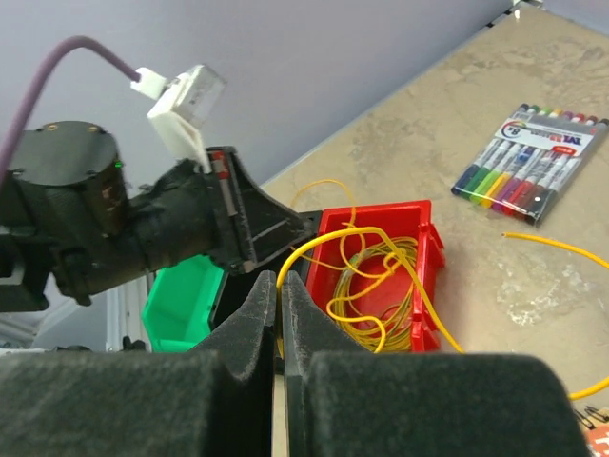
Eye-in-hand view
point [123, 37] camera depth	51.2 centimeters.
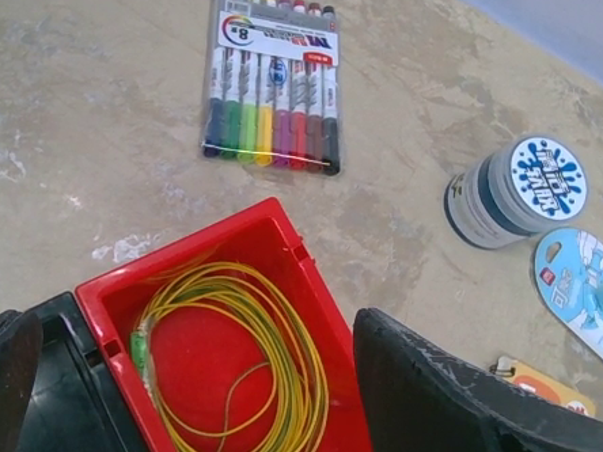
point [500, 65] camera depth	52.1 centimeters.
